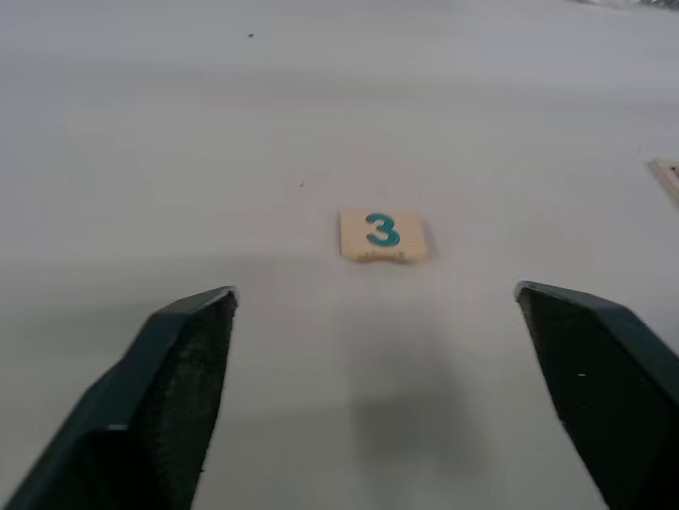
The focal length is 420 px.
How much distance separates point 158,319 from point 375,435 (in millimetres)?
77

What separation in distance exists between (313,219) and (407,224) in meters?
0.04

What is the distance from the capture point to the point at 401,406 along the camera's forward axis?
5.10 inches

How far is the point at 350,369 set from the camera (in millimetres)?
136

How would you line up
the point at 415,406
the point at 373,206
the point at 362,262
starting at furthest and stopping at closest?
the point at 373,206 → the point at 362,262 → the point at 415,406

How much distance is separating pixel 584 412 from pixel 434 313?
0.08 m

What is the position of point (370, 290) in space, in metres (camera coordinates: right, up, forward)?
(0.012, -0.014, 0.160)

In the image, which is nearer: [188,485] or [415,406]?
[188,485]

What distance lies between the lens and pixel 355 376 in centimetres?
13.4

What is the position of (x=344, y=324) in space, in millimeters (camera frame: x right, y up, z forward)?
(2, -25, 147)

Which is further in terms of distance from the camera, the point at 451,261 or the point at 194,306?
the point at 451,261

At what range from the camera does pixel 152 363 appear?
0.205 ft

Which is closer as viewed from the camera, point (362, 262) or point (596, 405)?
point (596, 405)

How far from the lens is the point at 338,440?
11.9cm

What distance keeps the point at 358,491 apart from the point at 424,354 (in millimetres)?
50

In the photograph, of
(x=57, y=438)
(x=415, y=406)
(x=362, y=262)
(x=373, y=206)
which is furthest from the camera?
(x=373, y=206)

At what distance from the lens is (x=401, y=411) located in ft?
0.42

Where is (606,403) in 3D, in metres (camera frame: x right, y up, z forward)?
(0.045, -0.025, 0.069)

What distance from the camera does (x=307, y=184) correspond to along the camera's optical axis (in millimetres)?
196

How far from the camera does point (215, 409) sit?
3.38 inches

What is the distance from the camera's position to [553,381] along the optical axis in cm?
8.6

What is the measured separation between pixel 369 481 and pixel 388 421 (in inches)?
0.74

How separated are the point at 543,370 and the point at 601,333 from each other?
0.075ft
